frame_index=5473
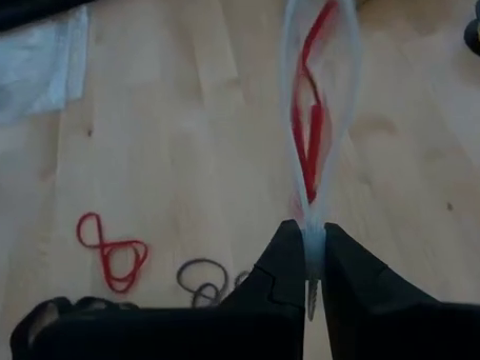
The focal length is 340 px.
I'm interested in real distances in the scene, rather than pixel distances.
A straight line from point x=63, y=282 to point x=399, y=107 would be 346 millimetres long.
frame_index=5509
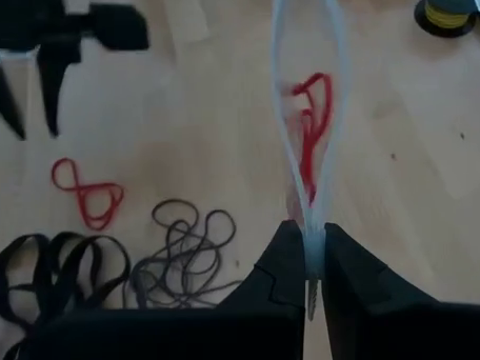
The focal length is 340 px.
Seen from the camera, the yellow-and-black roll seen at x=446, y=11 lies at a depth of 333 millimetres.
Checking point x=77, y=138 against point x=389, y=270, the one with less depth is point x=389, y=270.
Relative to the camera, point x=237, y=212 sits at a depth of 312 millimetres.
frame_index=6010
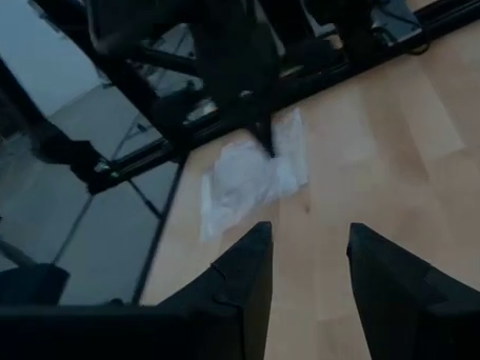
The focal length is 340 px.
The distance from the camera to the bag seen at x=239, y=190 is 493 millimetres.
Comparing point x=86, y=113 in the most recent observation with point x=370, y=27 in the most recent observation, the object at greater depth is point x=86, y=113 in the most recent observation.
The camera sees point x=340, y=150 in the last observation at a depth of 426 millimetres.
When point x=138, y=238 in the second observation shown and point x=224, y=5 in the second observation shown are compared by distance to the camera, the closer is point x=138, y=238 in the second observation shown.
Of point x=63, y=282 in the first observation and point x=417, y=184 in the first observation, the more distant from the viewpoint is point x=63, y=282 in the first observation.
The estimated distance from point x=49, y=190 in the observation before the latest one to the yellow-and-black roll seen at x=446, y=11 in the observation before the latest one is 440 millimetres.
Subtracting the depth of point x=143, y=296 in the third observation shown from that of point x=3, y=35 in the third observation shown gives 3629 millimetres.
